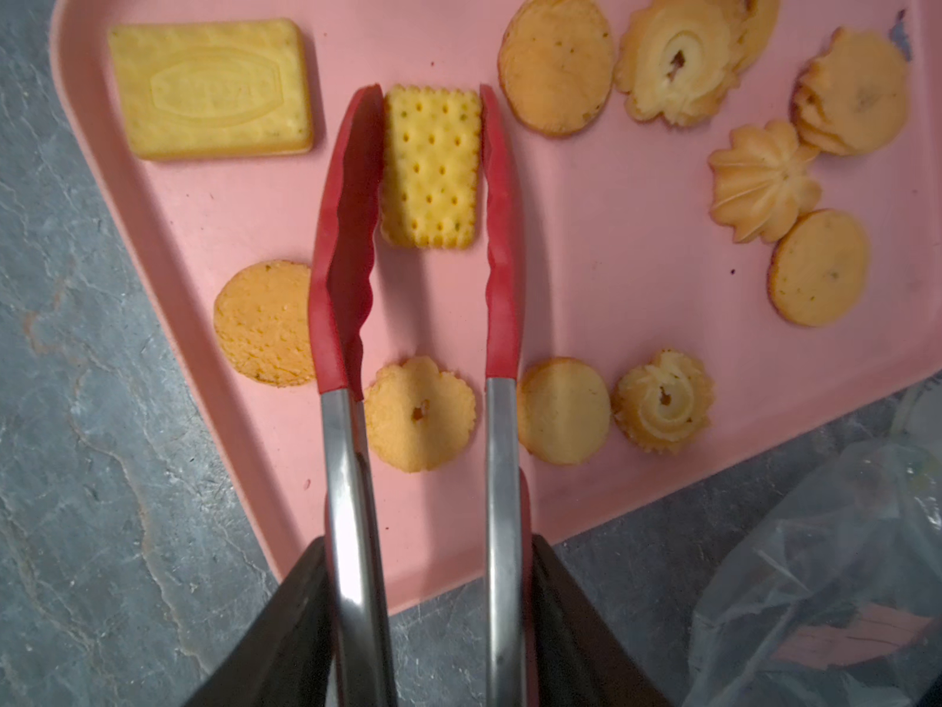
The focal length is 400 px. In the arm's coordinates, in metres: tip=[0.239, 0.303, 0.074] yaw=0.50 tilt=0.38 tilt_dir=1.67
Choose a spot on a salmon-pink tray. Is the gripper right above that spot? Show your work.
Salmon-pink tray: at (608, 295)
Spot straight below the gripper: (410, 471)
Error right in the image ≈ 0.078 m
Error up in the image ≈ 0.061 m
Image right, in the arm's axes = (cos(yaw), sin(yaw)) = (cos(0.50), sin(0.50)) = (0.878, 0.479)
Image up, in the arm's axes = (-sin(yaw), cos(yaw)) = (-0.479, 0.878)
Move = error right × image right + error up × image up = 0.078 × (0.878, 0.479) + 0.061 × (-0.479, 0.878) = (0.039, 0.091) m
Target = tip + move = (0.239, 0.303) + (0.039, 0.091) = (0.278, 0.394) m
Distance to move = √(0.039² + 0.091²) = 0.099 m
Lined up (within 0.02 m)? 0.099 ≥ 0.02, so no
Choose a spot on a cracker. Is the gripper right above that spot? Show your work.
Cracker: at (431, 165)
Spot straight below the gripper: (410, 471)
Error right in the image ≈ 0.005 m
Error up in the image ≈ 0.100 m
Image right, in the arm's axes = (cos(yaw), sin(yaw)) = (cos(0.50), sin(0.50)) = (0.878, 0.479)
Image up, in the arm's axes = (-sin(yaw), cos(yaw)) = (-0.479, 0.878)
Move = error right × image right + error up × image up = 0.005 × (0.878, 0.479) + 0.100 × (-0.479, 0.878) = (-0.044, 0.090) m
Target = tip + move = (0.239, 0.303) + (-0.044, 0.090) = (0.195, 0.393) m
Distance to move = √((-0.044)² + 0.090²) = 0.100 m
Lined up (within 0.02 m)? 0.100 ≥ 0.02, so no
